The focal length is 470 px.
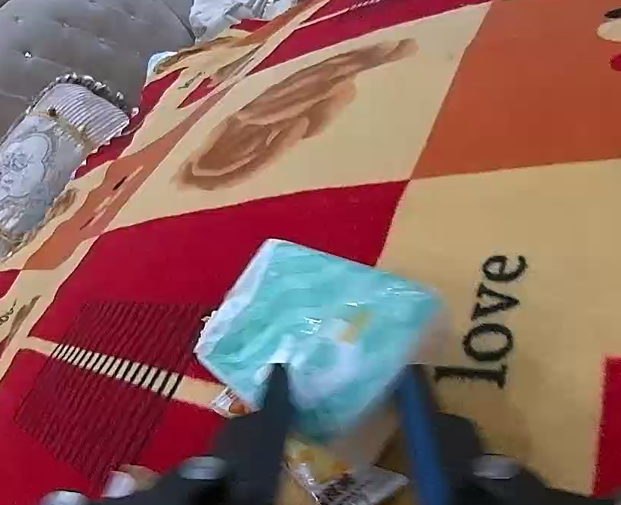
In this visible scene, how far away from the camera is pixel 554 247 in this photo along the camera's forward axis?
157mm

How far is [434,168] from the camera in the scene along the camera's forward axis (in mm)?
225

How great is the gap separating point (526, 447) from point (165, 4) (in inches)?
69.60

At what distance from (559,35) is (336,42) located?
0.26 metres

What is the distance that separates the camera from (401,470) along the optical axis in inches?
4.96

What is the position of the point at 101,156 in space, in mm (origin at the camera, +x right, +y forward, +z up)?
(-423, 864, 193)

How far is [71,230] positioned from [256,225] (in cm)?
48.4

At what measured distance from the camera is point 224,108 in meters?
0.48

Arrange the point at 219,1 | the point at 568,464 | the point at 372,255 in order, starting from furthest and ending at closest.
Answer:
the point at 219,1 > the point at 372,255 > the point at 568,464

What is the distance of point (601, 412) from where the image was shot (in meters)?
0.11

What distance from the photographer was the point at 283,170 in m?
0.31

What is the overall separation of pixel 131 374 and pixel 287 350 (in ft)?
0.48

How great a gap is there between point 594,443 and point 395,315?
0.225 feet

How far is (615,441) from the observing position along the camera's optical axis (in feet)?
0.33

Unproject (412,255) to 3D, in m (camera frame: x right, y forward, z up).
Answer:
(0.043, 0.193, -0.001)

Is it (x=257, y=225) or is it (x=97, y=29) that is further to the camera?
(x=97, y=29)

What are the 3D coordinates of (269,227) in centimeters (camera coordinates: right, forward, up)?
(-2.3, 26.5, 1.4)

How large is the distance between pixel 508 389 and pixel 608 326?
1.53 inches

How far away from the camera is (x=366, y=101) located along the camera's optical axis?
12.47 inches

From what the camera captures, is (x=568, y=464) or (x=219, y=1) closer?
(x=568, y=464)

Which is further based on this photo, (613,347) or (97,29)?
(97,29)

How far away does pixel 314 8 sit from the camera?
2.166 ft

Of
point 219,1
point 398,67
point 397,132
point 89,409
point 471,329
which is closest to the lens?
point 471,329
